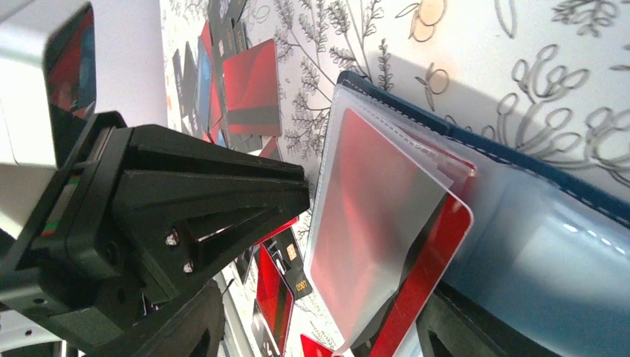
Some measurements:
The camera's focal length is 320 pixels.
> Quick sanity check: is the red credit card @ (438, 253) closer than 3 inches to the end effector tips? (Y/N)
Y
